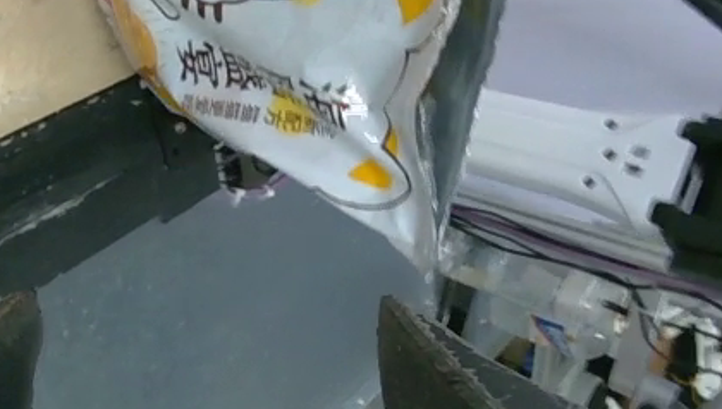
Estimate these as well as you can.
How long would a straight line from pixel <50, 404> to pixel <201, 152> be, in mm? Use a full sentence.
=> The segment joining pixel <50, 404> and pixel <201, 152> has a length of 228 mm.
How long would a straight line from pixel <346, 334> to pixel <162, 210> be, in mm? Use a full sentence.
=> The segment joining pixel <346, 334> and pixel <162, 210> has a length of 366 mm.
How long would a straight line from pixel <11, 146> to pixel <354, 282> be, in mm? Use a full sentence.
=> The segment joining pixel <11, 146> and pixel <354, 282> has a length of 479 mm.
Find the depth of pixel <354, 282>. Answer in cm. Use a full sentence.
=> Along the camera's viewing axis, pixel <354, 282> is 86 cm out.
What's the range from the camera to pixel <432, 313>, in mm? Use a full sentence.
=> The camera is separated from pixel <432, 313> by 1061 mm.
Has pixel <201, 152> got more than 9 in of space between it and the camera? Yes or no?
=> Yes.
